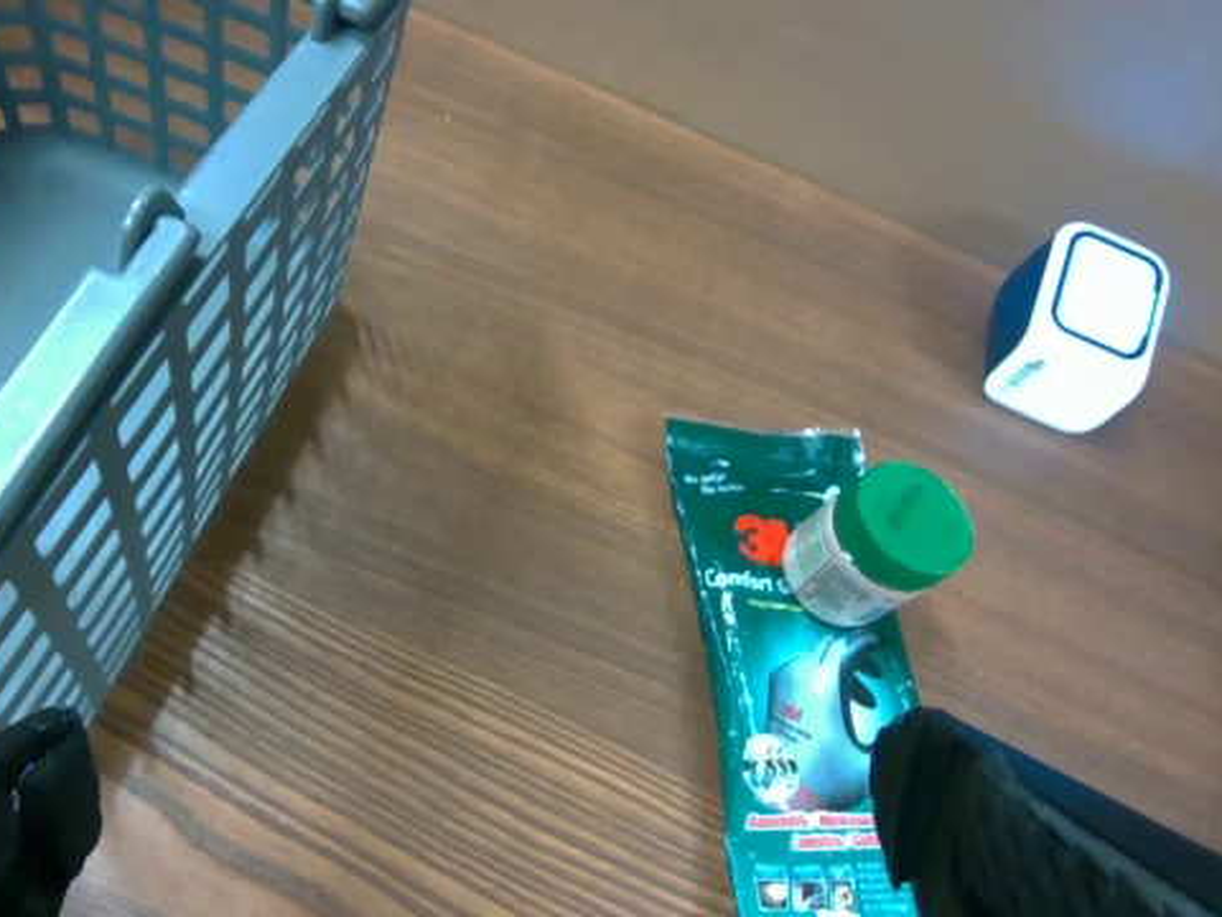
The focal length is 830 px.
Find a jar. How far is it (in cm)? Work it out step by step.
Pixel: (887, 538)
Opposite edges: (794, 596), (953, 494)
Size in pixels = √((953 − 794)² + (596 − 494)²) = 189 px
Actual size ≈ 10.0 cm
Depth = focal length × actual size ÷ size in pixels = 830 × 10.0 ÷ 189 = 43.9 cm
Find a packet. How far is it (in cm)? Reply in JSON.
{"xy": [808, 676], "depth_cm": 45.1}
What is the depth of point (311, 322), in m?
0.423
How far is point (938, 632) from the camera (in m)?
0.502
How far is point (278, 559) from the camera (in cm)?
43.6
